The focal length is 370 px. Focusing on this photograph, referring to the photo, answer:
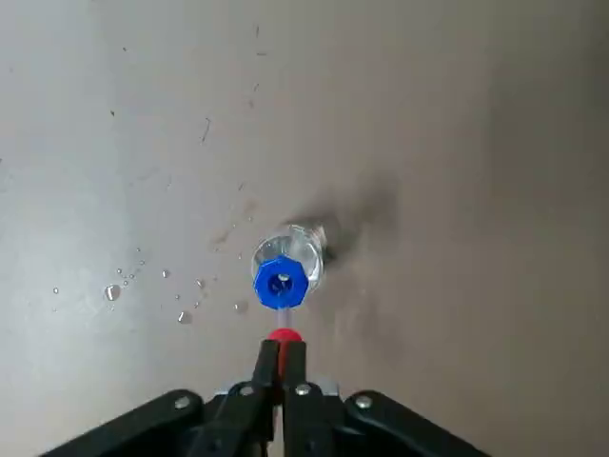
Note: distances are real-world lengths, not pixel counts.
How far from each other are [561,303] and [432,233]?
14.5 cm

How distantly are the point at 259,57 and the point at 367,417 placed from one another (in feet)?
1.000

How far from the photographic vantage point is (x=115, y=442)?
8.6cm

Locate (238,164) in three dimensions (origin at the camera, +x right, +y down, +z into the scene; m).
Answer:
(-0.061, -0.060, 0.335)

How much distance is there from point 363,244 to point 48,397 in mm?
357

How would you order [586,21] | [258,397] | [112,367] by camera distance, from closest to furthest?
[258,397] → [586,21] → [112,367]

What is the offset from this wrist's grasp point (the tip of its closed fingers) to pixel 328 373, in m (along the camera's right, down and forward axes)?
(0.032, 0.089, 0.211)

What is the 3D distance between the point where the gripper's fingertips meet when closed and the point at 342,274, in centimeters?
19.9

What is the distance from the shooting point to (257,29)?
316mm

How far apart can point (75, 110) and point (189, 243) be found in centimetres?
15.6

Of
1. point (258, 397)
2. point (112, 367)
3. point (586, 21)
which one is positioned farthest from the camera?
point (112, 367)

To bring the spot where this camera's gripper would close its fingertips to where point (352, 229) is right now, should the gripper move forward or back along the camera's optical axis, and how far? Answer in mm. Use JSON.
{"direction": "forward", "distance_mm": 187}

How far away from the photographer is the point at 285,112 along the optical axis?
12.86 inches

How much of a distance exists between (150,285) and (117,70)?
7.75 inches

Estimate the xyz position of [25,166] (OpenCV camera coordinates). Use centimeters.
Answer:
(-25.9, -5.9, 33.7)

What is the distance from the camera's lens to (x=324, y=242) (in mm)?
341

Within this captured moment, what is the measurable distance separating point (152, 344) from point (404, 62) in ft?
1.164

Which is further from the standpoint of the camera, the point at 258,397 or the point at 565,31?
the point at 565,31

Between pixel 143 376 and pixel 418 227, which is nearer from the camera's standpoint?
pixel 418 227

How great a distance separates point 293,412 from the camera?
0.097 m

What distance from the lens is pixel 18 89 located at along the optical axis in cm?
32.6

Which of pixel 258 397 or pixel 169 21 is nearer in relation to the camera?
pixel 258 397

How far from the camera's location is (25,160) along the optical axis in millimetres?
337

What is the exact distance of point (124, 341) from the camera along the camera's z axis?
1.194ft

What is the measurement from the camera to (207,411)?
0.107m

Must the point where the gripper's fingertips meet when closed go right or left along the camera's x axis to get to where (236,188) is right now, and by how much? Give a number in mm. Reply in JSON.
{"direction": "left", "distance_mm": 55}

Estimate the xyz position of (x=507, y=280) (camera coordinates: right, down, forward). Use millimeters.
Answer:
(192, 48, 349)
